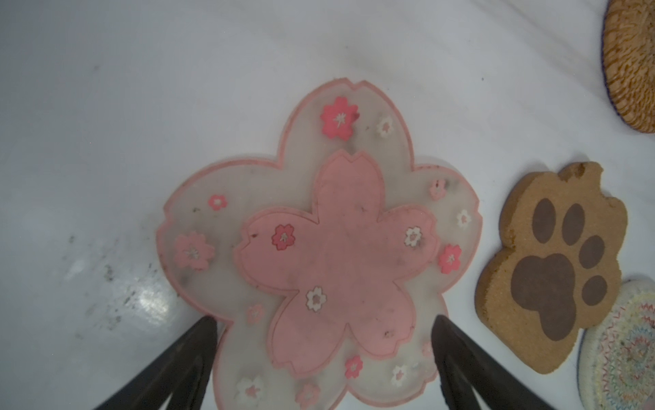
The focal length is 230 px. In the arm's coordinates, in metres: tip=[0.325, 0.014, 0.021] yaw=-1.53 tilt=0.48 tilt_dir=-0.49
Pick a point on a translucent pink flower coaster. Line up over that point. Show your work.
Translucent pink flower coaster: pixel (317, 246)
Where the gripper would land: (314, 314)
Gap right in the picture ≈ 0.001 m
Gap up in the picture ≈ 0.030 m
Picture right, in the arm's axes = (cos(yaw), sin(yaw)) = (cos(-1.53), sin(-1.53)) = (0.041, -0.999)
Picture up, in the arm's axes = (-sin(yaw), cos(yaw)) = (0.999, 0.041)
Move = gap right × picture right + gap up × picture up = 0.001 × (0.041, -0.999) + 0.030 × (0.999, 0.041) = (0.030, 0.000) m
New position = tip + move = (0.325, 0.014) + (0.030, 0.000) = (0.355, 0.014) m
Distance to move = √(0.030² + 0.000²) = 0.030 m
Lined up to begin with (within 0.02 m)? 0.030 ≥ 0.02, so no
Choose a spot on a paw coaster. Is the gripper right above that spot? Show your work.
Paw coaster: pixel (549, 284)
Where the gripper would land: (314, 314)
Gap right in the picture ≈ 0.149 m
Gap up in the picture ≈ -0.001 m
Picture right, in the arm's axes = (cos(yaw), sin(yaw)) = (cos(-1.53), sin(-1.53)) = (0.041, -0.999)
Picture up, in the arm's axes = (-sin(yaw), cos(yaw)) = (0.999, 0.041)
Move = gap right × picture right + gap up × picture up = 0.149 × (0.041, -0.999) + (-0.001) × (0.999, 0.041) = (0.005, -0.149) m
New position = tip + move = (0.325, 0.014) + (0.005, -0.149) = (0.330, -0.135) m
Distance to move = √(0.005² + (-0.149)²) = 0.149 m
Lined up (within 0.02 m)? 0.149 ≥ 0.02, so no
